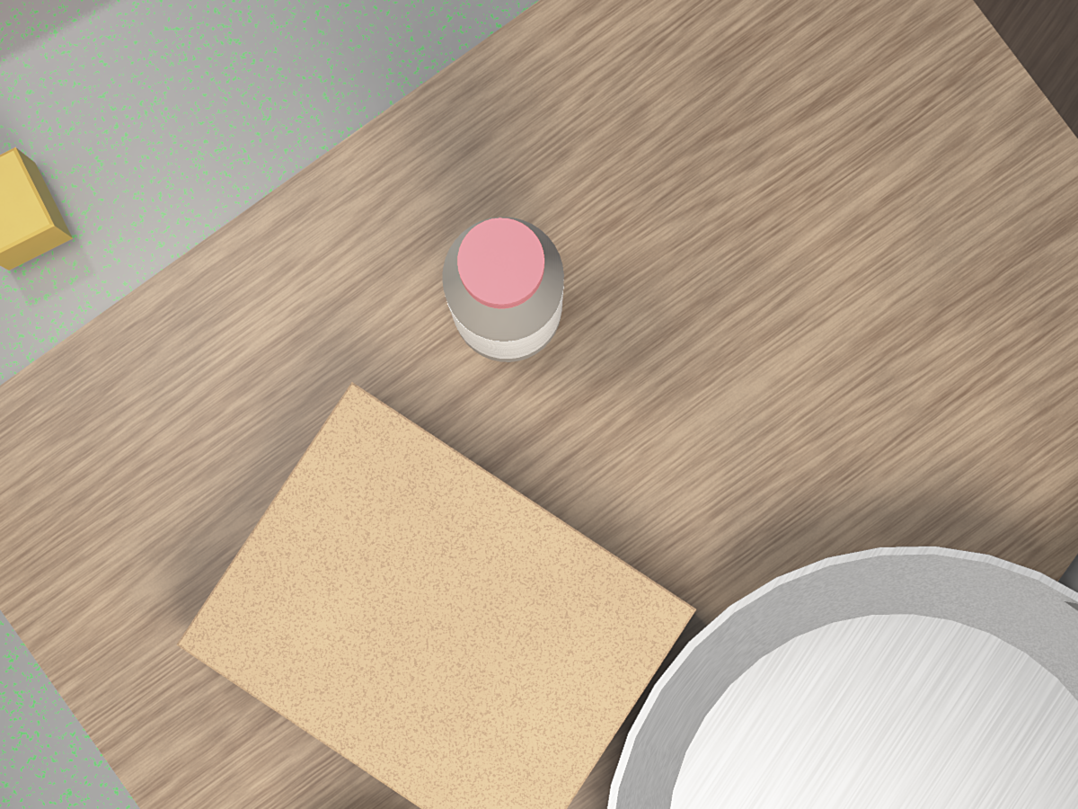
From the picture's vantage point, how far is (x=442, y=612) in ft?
2.632

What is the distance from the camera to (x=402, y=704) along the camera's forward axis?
800 millimetres

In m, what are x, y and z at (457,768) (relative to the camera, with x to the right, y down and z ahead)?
(-0.031, 0.139, 0.798)

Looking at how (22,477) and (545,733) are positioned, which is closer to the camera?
(545,733)

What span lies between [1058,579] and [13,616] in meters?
0.424

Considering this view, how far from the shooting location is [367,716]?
799 mm

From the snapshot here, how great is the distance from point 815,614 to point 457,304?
0.199 metres

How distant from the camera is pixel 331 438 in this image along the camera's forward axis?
2.648 ft

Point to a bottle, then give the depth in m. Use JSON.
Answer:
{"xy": [504, 288], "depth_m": 0.720}

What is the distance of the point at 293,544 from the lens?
2.638ft

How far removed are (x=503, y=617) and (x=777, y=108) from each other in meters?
0.240

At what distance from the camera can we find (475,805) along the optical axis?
797mm

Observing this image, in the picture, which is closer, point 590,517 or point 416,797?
point 416,797

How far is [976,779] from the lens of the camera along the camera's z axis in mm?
836

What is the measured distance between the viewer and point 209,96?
86.2 cm

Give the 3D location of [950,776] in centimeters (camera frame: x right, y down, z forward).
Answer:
(16.5, 14.9, 83.6)

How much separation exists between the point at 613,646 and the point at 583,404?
10.6cm
